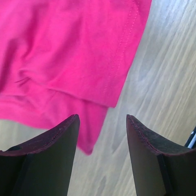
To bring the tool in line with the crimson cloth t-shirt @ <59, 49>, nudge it left.
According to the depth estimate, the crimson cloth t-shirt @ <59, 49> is 19.1cm from the camera.
